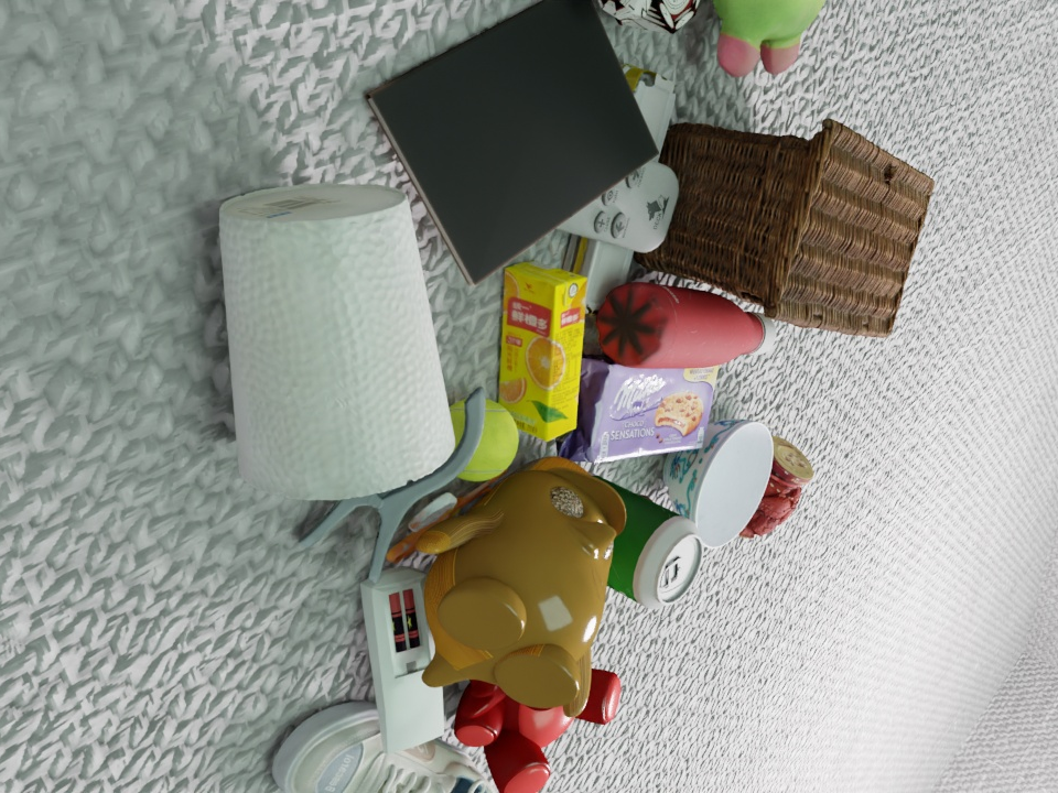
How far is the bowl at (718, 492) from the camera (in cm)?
109.2
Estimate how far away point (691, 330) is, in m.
0.898
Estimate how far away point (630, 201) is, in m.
0.837
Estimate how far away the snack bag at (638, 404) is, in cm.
95.4
